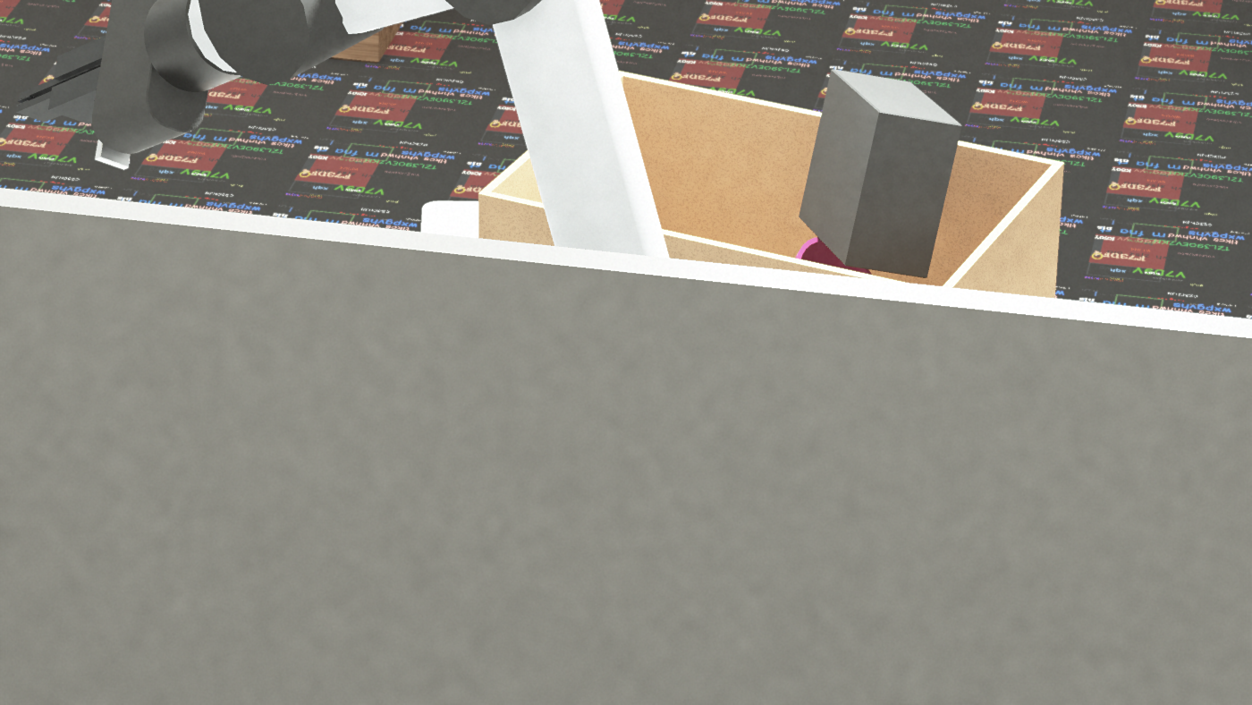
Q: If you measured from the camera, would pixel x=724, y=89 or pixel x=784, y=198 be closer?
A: Closer: pixel x=784, y=198
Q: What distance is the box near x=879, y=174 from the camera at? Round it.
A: 270 cm or so.
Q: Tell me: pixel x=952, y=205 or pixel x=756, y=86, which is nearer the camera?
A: Closer: pixel x=952, y=205
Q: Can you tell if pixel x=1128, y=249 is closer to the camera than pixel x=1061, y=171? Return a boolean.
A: False
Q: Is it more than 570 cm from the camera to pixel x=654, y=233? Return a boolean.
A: False
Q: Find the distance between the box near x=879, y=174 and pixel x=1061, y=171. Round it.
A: Estimated: 16 cm.
